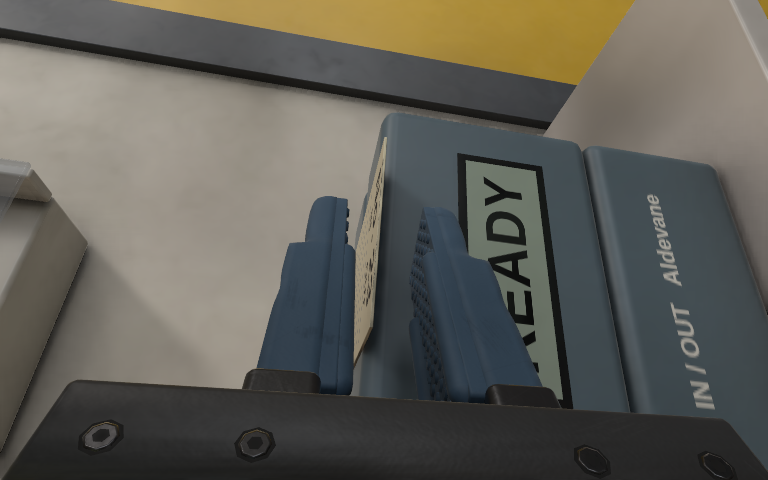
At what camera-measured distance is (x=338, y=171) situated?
46.5cm

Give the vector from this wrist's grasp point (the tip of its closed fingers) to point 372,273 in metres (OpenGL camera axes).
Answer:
(-0.003, -0.012, -0.022)

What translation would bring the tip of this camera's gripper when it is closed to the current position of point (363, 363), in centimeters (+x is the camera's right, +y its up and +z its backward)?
(-0.7, -4.7, -3.0)

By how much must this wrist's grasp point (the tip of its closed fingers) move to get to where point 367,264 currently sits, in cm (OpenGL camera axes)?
(-0.6, -1.0, -4.8)

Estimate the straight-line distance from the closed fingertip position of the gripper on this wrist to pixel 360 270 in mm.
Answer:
85

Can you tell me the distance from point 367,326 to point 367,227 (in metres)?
0.07

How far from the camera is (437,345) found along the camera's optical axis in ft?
0.35

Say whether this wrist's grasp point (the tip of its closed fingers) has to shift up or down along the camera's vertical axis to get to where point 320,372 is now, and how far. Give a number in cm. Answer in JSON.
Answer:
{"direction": "down", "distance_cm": 2.3}

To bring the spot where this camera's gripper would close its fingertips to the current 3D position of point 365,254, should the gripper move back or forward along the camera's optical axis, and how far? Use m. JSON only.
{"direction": "forward", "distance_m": 0.066}

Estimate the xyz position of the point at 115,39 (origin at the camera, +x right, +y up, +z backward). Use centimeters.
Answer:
(-27.2, 20.3, -48.3)

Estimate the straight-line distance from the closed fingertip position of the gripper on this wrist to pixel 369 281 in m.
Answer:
0.03

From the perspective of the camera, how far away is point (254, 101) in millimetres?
490

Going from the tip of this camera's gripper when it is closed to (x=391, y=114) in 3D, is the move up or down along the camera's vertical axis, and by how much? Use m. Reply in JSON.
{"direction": "up", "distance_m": 0.064}

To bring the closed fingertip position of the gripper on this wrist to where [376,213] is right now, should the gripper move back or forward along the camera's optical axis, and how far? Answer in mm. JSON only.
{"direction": "forward", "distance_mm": 39}

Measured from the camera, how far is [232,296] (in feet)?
1.27

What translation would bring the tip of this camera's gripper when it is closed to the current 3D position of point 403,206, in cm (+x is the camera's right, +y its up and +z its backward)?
(1.0, 1.5, -6.1)

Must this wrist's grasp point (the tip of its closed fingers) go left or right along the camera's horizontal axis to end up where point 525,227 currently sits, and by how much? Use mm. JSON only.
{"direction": "right", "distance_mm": 66}

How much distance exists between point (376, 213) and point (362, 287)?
0.04 m

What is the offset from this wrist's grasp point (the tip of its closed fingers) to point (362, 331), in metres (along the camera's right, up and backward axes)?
(-0.007, -0.035, -0.030)

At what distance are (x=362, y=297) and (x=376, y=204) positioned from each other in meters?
0.04
